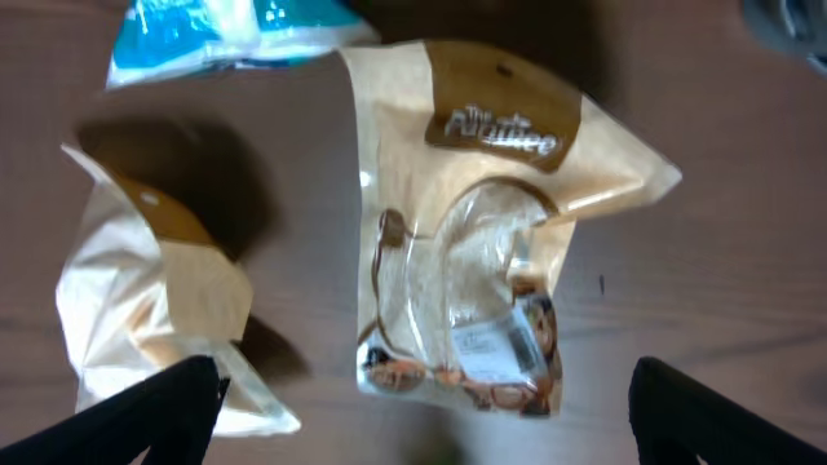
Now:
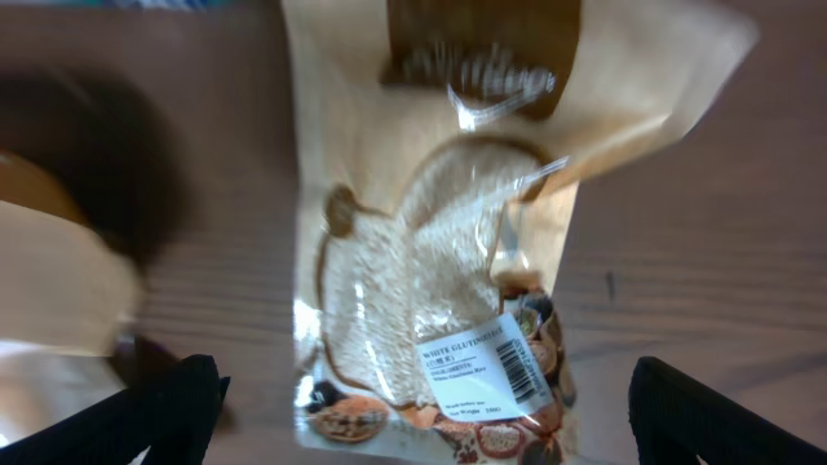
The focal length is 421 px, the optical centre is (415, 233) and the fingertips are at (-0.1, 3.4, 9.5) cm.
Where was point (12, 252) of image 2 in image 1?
[185, 277]
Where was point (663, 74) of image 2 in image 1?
[638, 155]
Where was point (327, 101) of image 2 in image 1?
[384, 147]
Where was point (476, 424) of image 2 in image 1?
[490, 385]
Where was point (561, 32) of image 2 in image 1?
[568, 114]
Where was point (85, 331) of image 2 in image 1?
[228, 324]
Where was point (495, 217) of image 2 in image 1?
[512, 235]
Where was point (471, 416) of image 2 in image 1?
[487, 379]
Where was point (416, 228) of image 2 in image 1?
[450, 243]
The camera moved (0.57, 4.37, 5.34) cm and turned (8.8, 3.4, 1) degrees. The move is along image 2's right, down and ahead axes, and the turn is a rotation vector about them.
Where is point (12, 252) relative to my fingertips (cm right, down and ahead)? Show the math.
Same point in image 1: (185, 277)
Lens distortion: small
Without the rotation = (185, 277) rotated by (-8.8, -3.4, -1) degrees = (145, 351)
Shift in x = 145 - 12 = 133 px
Pixels from centre = 145 - 415 = -270 px
Depth = (focal length × move right - pixels from centre × move ahead) / shift = (421 × 0.57 - (-270) × 5.34) / 133 = (239.97 - (-1441.8)) / 133 = 1681.77 / 133 = 12.6 cm
Right of the camera = (x - centre x) × depth / focal length = (12 - 415) × 12.6 / 421 = -12.1 cm
Down from the camera = (y - centre y) × depth / focal length = (252 - 233) × 12.6 / 421 = 0.6 cm
From the fingertips = (right, down, depth) - fingertips = (-12.1, 0.6, 12.6) - (-0.1, 3.4, 9.5) = (-12.0, -2.8, 3.1) cm
Between the fingers? no
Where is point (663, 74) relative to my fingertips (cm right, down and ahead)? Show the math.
Same point in image 1: (638, 155)
Lens distortion: small
Without the rotation = (638, 155) rotated by (-8.8, -3.4, -1) degrees = (603, 218)
Shift in y = 218 - 74 = 144 px
Pixels from centre = 218 - 233 = -15 px
Depth = (focal length × move down - pixels from centre × move ahead) / shift = (421 × 4.37 - (-15) × 5.34) / 144 = (1839.77 - (-80.1)) / 144 = 1919.87 / 144 = 13.3 cm
Right of the camera = (x - centre x) × depth / focal length = (663 - 415) × 13.3 / 421 = 7.8 cm
Down from the camera = (y - centre y) × depth / focal length = (74 - 233) × 13.3 / 421 = -5.0 cm
From the fingertips = (right, down, depth) - fingertips = (7.8, -5.0, 13.3) - (-0.1, 3.4, 9.5) = (7.9, -8.4, 3.8) cm
Between the fingers? no
